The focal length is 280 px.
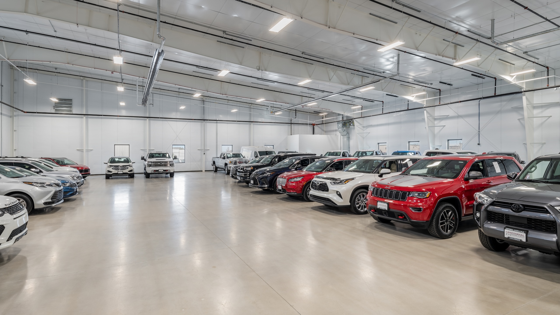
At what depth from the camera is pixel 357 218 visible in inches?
275

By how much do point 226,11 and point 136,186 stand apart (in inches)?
370

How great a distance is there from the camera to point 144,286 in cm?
340

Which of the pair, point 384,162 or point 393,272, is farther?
point 384,162

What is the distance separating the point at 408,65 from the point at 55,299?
15.9 metres

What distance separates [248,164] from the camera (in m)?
14.0

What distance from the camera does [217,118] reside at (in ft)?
85.3

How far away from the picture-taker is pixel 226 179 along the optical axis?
17.3 meters

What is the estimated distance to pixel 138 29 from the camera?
1040 cm

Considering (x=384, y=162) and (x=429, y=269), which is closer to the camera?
(x=429, y=269)

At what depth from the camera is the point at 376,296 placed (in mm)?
3145

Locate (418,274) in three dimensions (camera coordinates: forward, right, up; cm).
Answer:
(371, 185, -156)

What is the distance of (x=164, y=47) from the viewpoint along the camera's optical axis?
37.3ft

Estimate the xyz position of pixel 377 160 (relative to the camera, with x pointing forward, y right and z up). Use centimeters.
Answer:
(808, 282, -7)

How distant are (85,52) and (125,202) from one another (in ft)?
31.0

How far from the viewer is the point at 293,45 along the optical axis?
12.3 m

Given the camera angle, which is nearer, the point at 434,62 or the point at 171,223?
the point at 171,223

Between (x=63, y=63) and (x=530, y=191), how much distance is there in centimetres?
1817

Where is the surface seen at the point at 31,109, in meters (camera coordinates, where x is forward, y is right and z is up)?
(19.61, -17.53, 3.41)

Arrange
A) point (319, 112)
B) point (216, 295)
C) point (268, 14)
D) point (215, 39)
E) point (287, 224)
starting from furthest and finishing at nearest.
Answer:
1. point (319, 112)
2. point (215, 39)
3. point (268, 14)
4. point (287, 224)
5. point (216, 295)

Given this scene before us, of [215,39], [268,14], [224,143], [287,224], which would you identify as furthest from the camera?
[224,143]

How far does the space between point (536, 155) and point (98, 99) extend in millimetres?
28638

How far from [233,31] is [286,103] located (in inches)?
418
